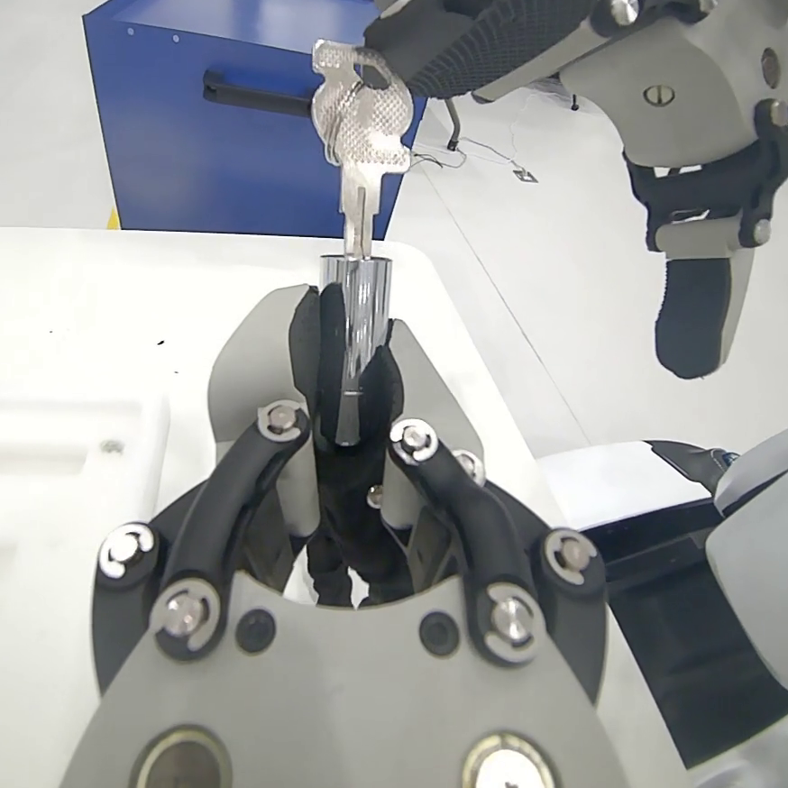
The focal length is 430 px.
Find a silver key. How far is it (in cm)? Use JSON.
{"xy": [361, 123], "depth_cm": 11.4}
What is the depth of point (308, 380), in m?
0.108
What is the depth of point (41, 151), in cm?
166.1
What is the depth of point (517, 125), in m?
3.051
